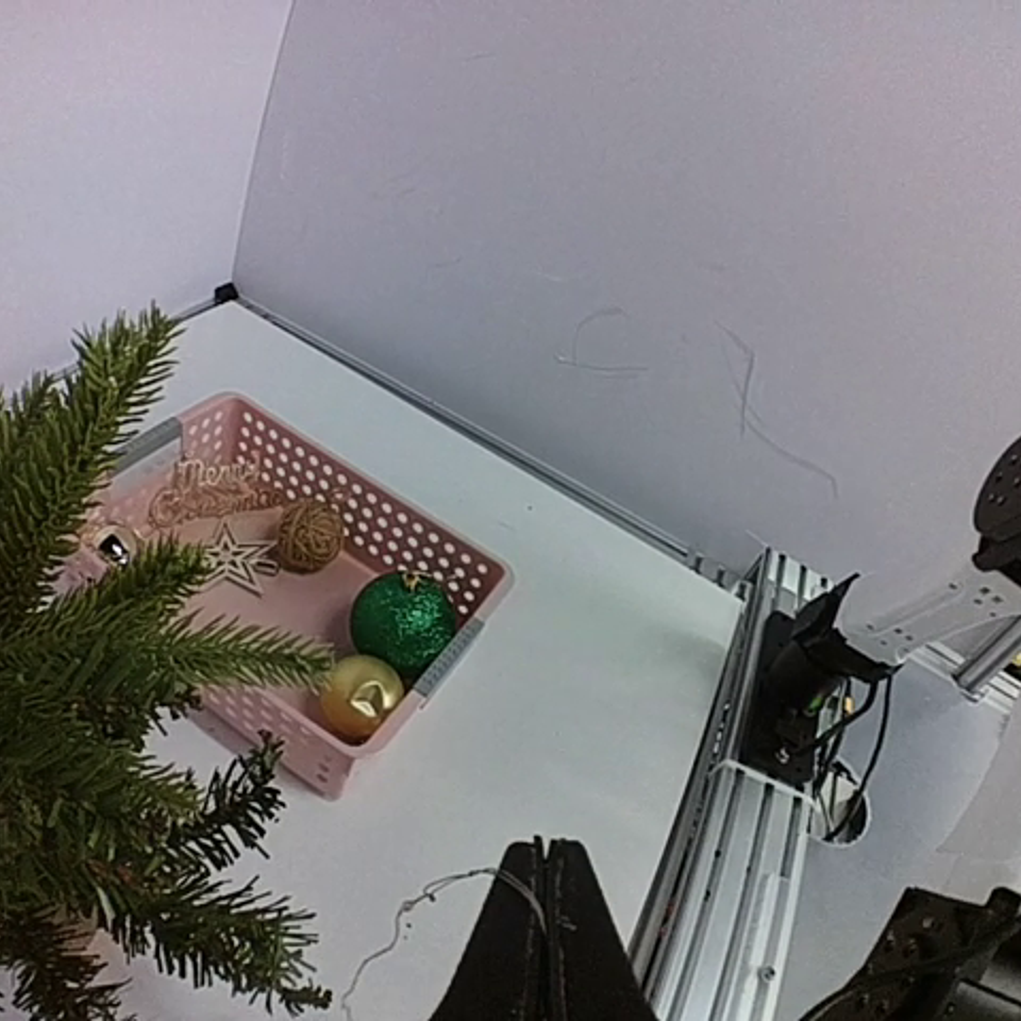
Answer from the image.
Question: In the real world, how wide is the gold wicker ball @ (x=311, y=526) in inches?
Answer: 2.0 in

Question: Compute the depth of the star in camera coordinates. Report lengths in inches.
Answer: 21.3 in

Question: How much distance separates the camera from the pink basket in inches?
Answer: 22.7 in

